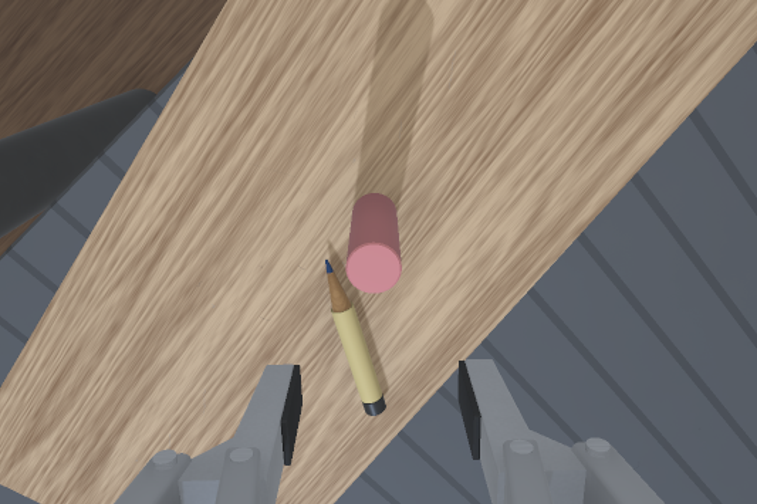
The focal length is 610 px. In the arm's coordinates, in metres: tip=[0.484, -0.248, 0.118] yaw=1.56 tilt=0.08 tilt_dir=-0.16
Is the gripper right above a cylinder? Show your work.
Cylinder: at (374, 244)
Where the gripper would land: (378, 184)
Error right in the picture ≈ -0.002 m
Error up in the picture ≈ -0.005 m
Picture right, in the arm's axes = (cos(yaw), sin(yaw)) = (cos(1.56), sin(1.56)) = (0.011, 1.000)
Picture up, in the arm's axes = (-sin(yaw), cos(yaw)) = (-1.000, 0.011)
Move = error right * picture right + error up * picture up = -0.002 * (0.011, 1.000) + (-0.005) * (-1.000, 0.011) = (0.005, -0.002) m
Goal = tip + move = (0.484, -0.248) + (0.005, -0.002) = (0.489, -0.250) m
Distance to move = sqrt(0.005^2 + (-0.002)^2) = 0.005 m
Lined up (within 0.02 m)? 0.005 < 0.02, so yes
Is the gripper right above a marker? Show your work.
Marker: at (355, 347)
Where the gripper would land: (378, 184)
Error right in the picture ≈ -0.015 m
Error up in the picture ≈ -0.095 m
Picture right, in the arm's axes = (cos(yaw), sin(yaw)) = (cos(1.56), sin(1.56)) = (0.011, 1.000)
Picture up, in the arm's axes = (-sin(yaw), cos(yaw)) = (-1.000, 0.011)
Move = error right * picture right + error up * picture up = -0.015 * (0.011, 1.000) + (-0.095) * (-1.000, 0.011) = (0.095, -0.016) m
Goal = tip + move = (0.484, -0.248) + (0.095, -0.016) = (0.579, -0.264) m
Distance to move = sqrt(0.095^2 + (-0.016)^2) = 0.096 m
Lined up (within 0.02 m)? 0.096 >= 0.02, so no
